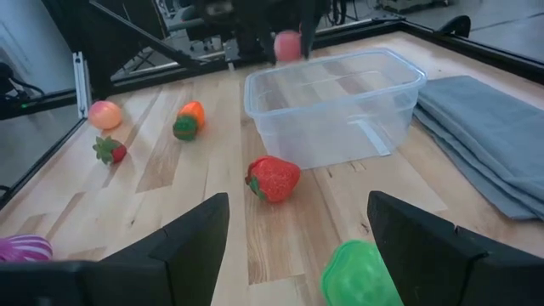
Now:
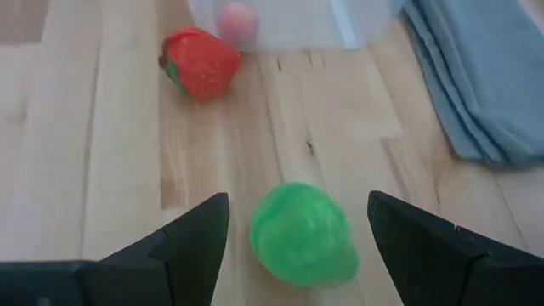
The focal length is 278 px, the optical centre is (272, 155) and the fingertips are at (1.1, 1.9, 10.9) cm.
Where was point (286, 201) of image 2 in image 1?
[344, 254]
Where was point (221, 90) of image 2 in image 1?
[289, 193]
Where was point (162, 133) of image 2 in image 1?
[248, 230]
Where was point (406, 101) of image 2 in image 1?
[443, 183]
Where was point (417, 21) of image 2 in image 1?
[434, 127]
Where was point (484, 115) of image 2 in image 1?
[521, 180]
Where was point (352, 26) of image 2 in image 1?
[381, 139]
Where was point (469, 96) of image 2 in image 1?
[500, 169]
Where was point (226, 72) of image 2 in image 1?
[291, 179]
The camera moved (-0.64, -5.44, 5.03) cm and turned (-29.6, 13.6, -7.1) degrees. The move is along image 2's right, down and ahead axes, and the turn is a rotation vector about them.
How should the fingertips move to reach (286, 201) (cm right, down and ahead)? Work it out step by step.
Match in image 1: (344, 254)
Lens distortion: small
Corrected for the turn = (344, 254) rotated by (29.6, -13.6, 7.1) degrees = (270, 109)
Shift in y = 109 - 201 = -92 px
Pixels from centre = 109 - 155 = -46 px
Depth = (focal length * move down - pixels from centre * move ahead) / shift = (278 * (-5.44) - (-46) * 5.03) / (-92) = (-1512.32 - (-231.38)) / (-92) = -1280.94 / (-92) = 13.9 cm
Right of the camera = (x - centre x) * depth / focal length = (286 - 272) * 13.9 / 278 = 0.7 cm
Down from the camera = (y - centre y) * depth / focal length = (201 - 155) * 13.9 / 278 = 2.3 cm
Offset = (right, down, depth) - fingertips = (0.7, 2.3, 13.9) - (1.1, 1.9, 10.9) = (-0.4, 0.4, 3.0) cm
Between the fingers? no
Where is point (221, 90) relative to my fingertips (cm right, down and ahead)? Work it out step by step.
Match in image 1: (289, 193)
Lens distortion: small
Corrected for the turn = (289, 193) rotated by (29.6, -13.6, 7.1) degrees = (224, 40)
Shift in y = 40 - 90 = -50 px
Pixels from centre = 40 - 155 = -115 px
Depth = (focal length * move down - pixels from centre * move ahead) / shift = (278 * (-5.44) - (-115) * 5.03) / (-50) = (-1512.32 - (-578.45)) / (-50) = -933.87 / (-50) = 18.7 cm
Right of the camera = (x - centre x) * depth / focal length = (221 - 272) * 18.7 / 278 = -3.4 cm
Down from the camera = (y - centre y) * depth / focal length = (90 - 155) * 18.7 / 278 = -4.4 cm
Offset = (right, down, depth) - fingertips = (-3.4, -4.4, 18.7) - (1.1, 1.9, 10.9) = (-4.5, -6.3, 7.8) cm
Between the fingers? no
